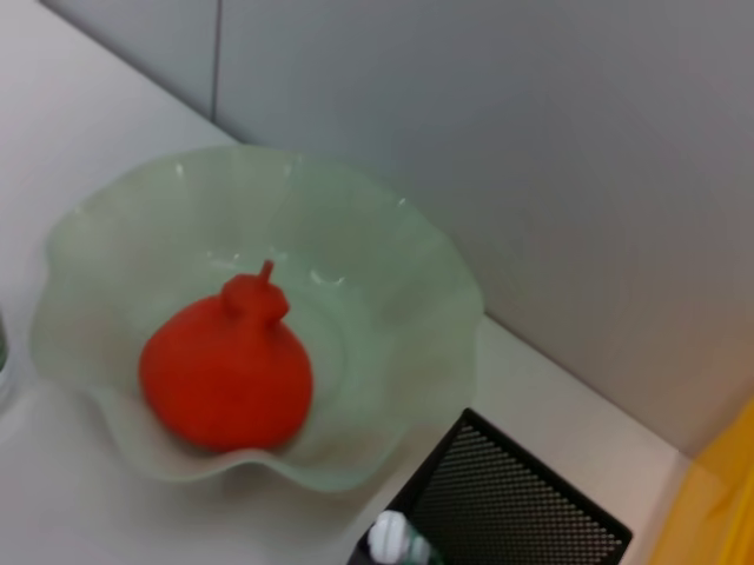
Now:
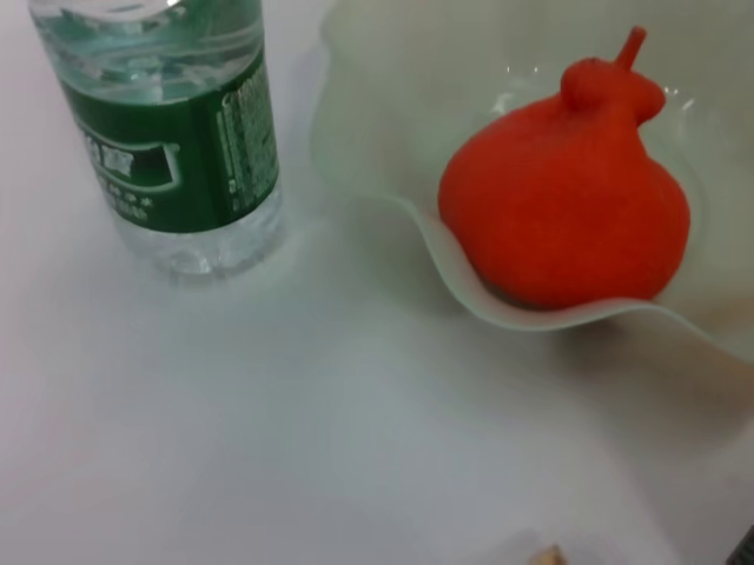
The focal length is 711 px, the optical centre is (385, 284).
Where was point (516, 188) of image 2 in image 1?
[185, 372]
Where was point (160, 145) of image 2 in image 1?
out of view
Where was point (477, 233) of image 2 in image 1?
[161, 401]
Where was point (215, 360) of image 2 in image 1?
out of view
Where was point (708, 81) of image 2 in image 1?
[353, 265]
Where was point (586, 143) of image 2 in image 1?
[231, 341]
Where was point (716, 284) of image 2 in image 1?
[344, 418]
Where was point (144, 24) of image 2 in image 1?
out of view
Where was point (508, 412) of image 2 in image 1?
[185, 528]
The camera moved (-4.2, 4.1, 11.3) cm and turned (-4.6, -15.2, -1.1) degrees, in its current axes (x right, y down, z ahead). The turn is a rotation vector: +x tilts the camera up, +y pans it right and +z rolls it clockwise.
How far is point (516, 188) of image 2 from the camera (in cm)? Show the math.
Match in image 1: (185, 372)
Lens distortion: small
Without the rotation = (185, 372) rotated by (4.6, 15.2, 1.1) degrees = (378, 310)
Shift in x = 378 - 516 = -138 px
Pixels from centre = 378 - 385 = -7 px
Depth = (focal length · move right - pixels from centre · move ahead) / shift = (711 · (-4.2) - (-7) · 11.3) / (-138) = (-2986.2 - (-79.1)) / (-138) = -2907.1 / (-138) = 21.1 cm
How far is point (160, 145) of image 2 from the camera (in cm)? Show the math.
Match in image 1: out of view, so can't triangulate
Depth by eye ≈ 20.1 cm
